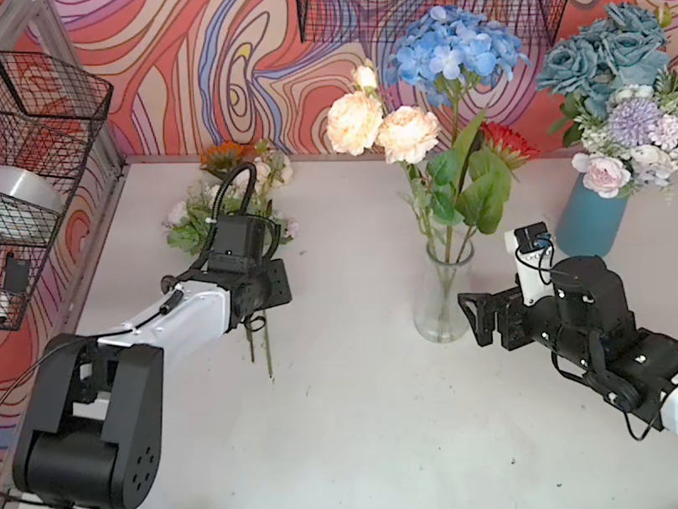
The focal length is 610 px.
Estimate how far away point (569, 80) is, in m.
0.835
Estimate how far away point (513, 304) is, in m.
0.720
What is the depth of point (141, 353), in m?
0.488
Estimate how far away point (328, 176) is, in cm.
120.9
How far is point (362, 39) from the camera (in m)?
1.103
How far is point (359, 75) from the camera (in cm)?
70.0
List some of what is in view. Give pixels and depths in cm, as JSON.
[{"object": "silver tape roll", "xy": [21, 202], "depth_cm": 70.6}]
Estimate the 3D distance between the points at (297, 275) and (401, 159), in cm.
45.1
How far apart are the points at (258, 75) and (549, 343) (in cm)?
73.2
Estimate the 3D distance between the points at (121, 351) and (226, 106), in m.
0.767
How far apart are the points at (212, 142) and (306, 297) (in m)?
0.389
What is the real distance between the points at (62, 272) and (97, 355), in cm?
65.0
